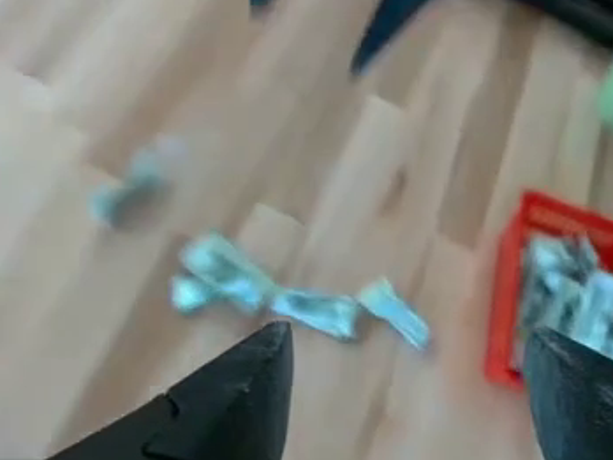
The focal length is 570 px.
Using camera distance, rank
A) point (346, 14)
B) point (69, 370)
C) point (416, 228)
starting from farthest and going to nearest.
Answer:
point (346, 14), point (416, 228), point (69, 370)

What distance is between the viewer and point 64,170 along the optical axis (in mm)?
415

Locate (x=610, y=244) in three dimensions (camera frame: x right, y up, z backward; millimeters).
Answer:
(247, -11, -440)

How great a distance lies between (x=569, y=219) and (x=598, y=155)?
0.453 feet

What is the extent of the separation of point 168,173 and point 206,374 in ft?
1.184

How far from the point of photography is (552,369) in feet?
0.298

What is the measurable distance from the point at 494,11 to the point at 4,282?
50.2cm

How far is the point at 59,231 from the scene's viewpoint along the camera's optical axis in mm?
397

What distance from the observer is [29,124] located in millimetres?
424

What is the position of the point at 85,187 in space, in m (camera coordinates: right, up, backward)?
(-0.151, 0.029, -0.414)

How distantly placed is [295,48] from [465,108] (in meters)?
0.162

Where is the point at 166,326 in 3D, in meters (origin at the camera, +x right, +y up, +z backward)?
(-0.091, -0.064, -0.385)

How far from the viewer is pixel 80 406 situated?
355 mm

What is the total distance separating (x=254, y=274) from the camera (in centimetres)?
41.0

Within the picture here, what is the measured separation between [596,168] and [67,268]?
0.459 metres

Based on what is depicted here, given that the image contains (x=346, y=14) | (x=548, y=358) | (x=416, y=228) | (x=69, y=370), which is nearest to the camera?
(x=548, y=358)

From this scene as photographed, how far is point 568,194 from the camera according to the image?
1.644ft

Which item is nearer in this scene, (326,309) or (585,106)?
(326,309)

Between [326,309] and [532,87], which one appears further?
[532,87]

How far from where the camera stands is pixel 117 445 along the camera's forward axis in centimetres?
6.3

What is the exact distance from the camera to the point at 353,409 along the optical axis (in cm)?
38.6

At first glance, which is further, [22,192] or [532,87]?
[532,87]

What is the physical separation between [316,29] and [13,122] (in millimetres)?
255
